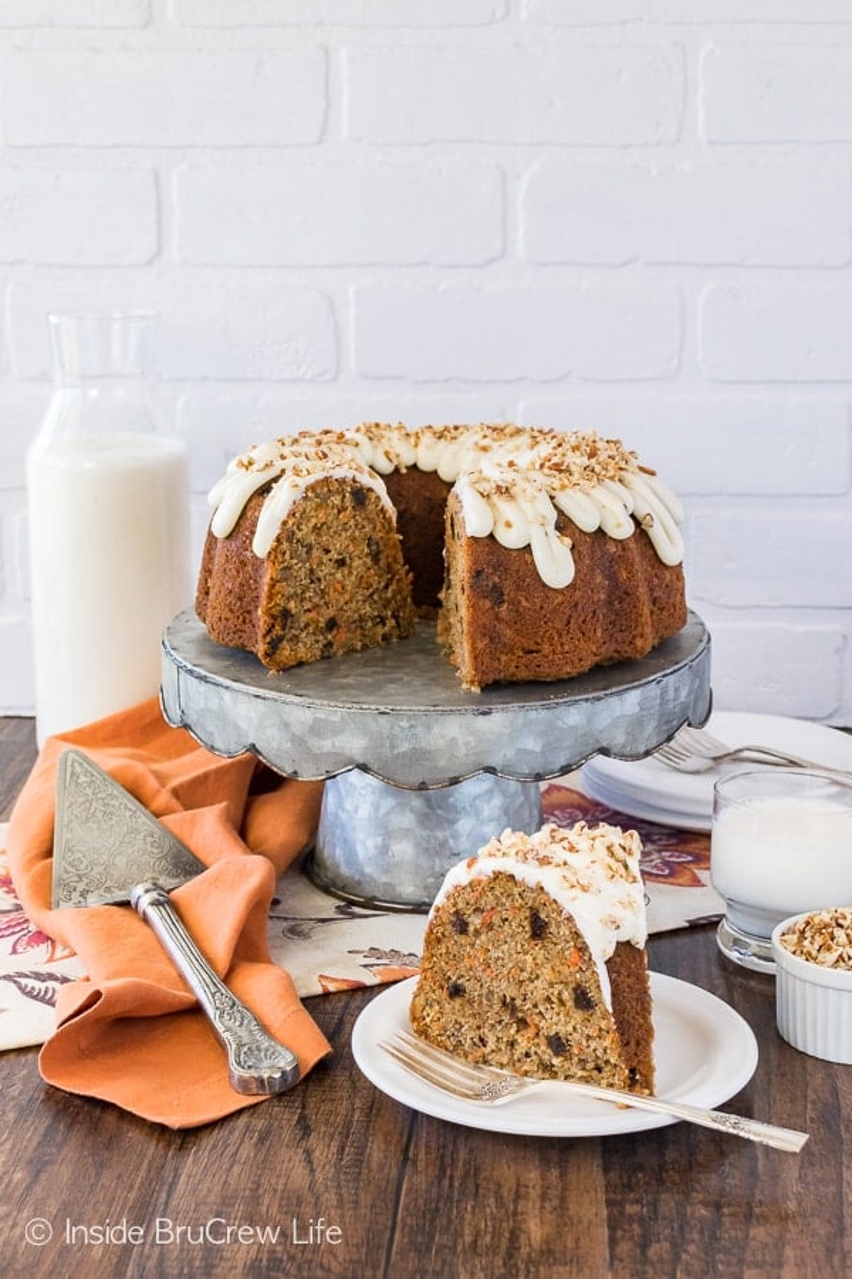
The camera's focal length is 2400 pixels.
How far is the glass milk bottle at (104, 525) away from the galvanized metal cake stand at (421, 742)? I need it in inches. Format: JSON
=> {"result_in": 13.3}
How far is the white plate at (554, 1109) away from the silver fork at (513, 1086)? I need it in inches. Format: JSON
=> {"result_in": 0.8}
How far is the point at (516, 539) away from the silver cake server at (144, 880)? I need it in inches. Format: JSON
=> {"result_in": 9.8}
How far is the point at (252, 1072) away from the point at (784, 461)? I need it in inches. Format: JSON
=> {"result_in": 25.8}
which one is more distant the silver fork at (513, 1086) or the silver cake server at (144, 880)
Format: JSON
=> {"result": "silver cake server"}
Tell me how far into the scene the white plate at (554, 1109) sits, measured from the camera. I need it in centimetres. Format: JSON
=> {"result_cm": 98.2}
